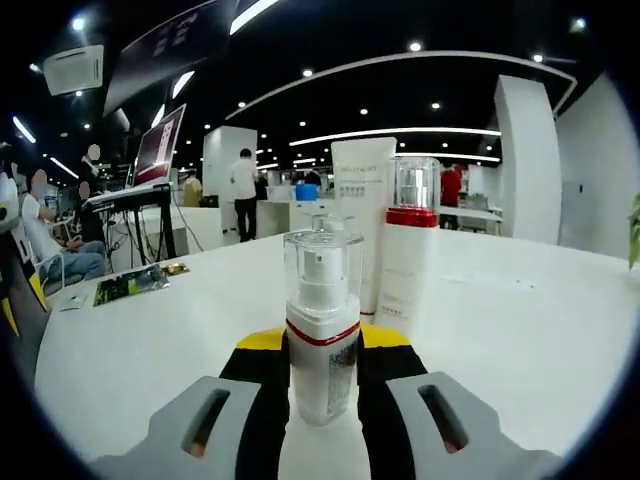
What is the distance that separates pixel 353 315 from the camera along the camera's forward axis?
0.085 meters

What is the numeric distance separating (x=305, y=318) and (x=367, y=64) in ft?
10.515

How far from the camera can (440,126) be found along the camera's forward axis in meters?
3.908

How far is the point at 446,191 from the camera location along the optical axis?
3670 mm

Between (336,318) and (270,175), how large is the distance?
18.302 ft

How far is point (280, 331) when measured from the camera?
0.316ft

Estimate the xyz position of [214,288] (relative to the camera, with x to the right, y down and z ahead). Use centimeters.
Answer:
(-16.9, 8.2, 29.6)

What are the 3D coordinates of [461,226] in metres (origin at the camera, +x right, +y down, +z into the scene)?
(2.402, -0.173, 3.080)

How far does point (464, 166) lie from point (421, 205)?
651.2 centimetres

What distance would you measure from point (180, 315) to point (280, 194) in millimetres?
3412

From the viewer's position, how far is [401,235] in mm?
137

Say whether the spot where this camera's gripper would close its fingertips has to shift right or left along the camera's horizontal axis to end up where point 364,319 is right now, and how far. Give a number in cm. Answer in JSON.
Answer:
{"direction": "right", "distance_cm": 2.7}

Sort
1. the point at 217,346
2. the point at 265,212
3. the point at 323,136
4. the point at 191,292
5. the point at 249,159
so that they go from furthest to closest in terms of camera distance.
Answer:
1. the point at 323,136
2. the point at 265,212
3. the point at 249,159
4. the point at 191,292
5. the point at 217,346

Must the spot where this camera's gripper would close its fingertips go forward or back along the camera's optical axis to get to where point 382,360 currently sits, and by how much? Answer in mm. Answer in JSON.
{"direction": "back", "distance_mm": 54}

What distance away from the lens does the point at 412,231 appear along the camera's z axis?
0.433 feet

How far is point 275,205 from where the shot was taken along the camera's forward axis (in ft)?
12.603

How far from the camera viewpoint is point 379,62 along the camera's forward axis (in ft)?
7.089

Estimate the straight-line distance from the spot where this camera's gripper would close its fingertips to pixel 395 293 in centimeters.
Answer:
4.6

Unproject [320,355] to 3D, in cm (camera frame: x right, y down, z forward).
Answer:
(-0.1, 5.0, 7.9)

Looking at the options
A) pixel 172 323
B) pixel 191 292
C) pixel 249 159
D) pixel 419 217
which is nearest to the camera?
pixel 419 217

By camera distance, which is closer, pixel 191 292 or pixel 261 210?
pixel 191 292

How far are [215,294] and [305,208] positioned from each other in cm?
274.7

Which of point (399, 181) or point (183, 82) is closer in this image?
point (399, 181)

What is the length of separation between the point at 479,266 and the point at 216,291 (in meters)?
0.512

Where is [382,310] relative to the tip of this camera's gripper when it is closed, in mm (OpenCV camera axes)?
(35, 2, 24)

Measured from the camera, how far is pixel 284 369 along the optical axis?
0.069 m

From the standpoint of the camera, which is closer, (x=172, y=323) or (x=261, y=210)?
(x=172, y=323)
